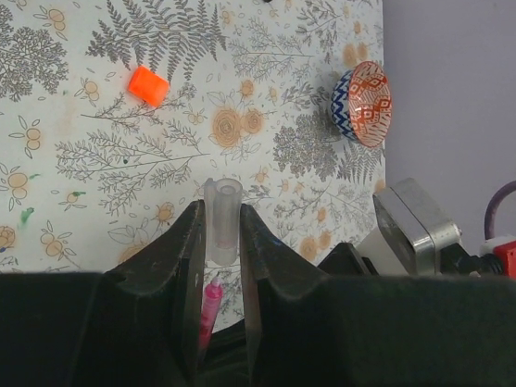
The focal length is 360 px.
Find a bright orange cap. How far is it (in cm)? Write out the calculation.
Pixel: (146, 85)
Edges: (133, 76), (165, 96)
Apparent size = √((165 - 133)² + (96 - 76)²) = 38 px
Real size ≈ 3.3 cm
Depth = focal length × real size / apparent size = 360 × 3.3 / 38 = 31.3 cm
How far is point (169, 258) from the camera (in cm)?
8.8
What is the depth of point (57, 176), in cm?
28.9
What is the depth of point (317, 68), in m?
0.508
